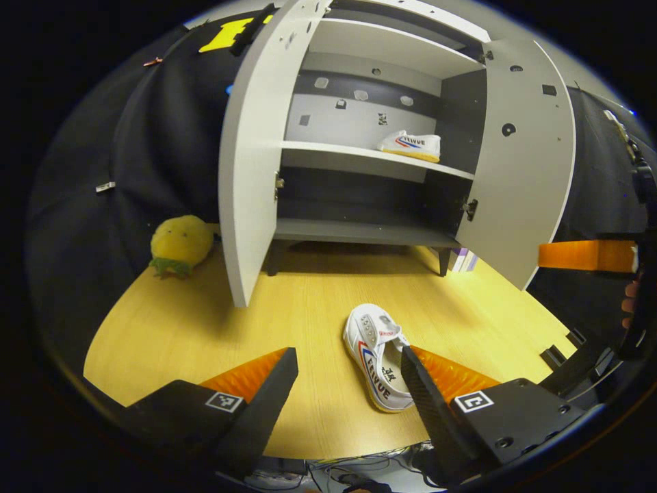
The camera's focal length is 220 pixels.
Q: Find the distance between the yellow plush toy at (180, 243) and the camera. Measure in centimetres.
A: 44.6 cm.
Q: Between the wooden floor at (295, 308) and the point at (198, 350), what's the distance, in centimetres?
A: 21.1 cm.
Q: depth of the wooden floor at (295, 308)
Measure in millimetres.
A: 408 mm.
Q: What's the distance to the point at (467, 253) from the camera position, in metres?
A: 0.557 m.
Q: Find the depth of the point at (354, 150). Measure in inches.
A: 14.7 in.
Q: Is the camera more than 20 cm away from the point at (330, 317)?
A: Yes.
